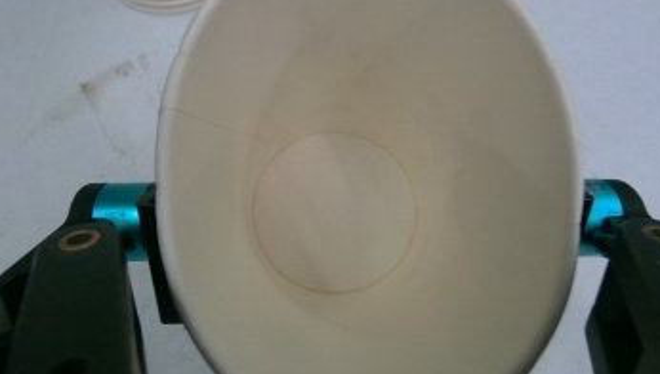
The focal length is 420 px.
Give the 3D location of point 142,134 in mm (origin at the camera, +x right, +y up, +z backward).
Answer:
(-77, 22, -167)

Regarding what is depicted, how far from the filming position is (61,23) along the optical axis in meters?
0.18

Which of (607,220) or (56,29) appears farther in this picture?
(56,29)

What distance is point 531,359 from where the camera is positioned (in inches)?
2.76

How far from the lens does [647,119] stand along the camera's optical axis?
0.18 meters

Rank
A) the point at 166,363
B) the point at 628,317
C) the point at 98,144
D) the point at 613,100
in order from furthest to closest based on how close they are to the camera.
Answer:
1. the point at 613,100
2. the point at 98,144
3. the point at 166,363
4. the point at 628,317

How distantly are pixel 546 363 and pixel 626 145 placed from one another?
98mm

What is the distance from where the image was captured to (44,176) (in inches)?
6.24

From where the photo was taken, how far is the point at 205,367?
143mm

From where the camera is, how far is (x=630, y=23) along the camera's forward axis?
20.0 centimetres

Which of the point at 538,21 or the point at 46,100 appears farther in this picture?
the point at 538,21

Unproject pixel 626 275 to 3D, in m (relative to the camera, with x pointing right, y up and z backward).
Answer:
(0.045, -0.013, -0.065)

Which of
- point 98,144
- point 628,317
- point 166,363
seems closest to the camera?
point 628,317

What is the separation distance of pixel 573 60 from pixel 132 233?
0.656ft

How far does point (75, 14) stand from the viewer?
18.3 cm

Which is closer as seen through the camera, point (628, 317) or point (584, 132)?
point (628, 317)

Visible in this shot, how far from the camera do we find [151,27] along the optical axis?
0.18 metres

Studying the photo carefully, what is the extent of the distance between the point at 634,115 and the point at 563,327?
0.327 ft

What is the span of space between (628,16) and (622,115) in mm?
56

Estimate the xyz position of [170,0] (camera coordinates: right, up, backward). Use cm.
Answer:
(-7.1, 8.3, -18.0)

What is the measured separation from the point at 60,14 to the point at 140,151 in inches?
3.22

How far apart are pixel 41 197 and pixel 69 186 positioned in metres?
0.01

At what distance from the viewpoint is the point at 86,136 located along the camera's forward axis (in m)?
0.17
